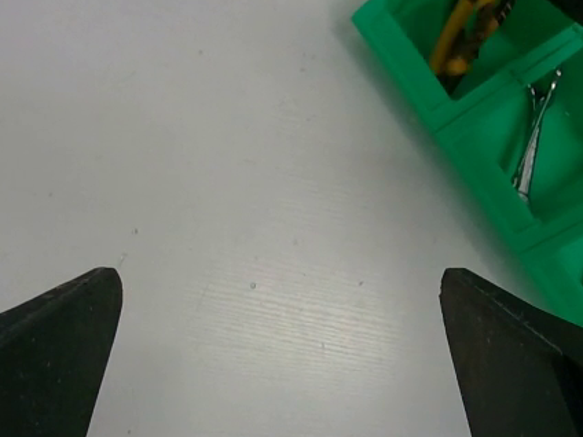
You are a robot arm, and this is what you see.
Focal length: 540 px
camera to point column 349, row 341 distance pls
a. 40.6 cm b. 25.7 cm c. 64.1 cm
a.
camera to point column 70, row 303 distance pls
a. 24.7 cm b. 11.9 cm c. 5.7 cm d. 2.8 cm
b.
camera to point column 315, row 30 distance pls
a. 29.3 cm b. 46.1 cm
b.
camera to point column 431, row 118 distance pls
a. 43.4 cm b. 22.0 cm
a.
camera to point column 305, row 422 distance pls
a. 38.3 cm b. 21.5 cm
a.
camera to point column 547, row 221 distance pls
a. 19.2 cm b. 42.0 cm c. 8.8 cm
b.
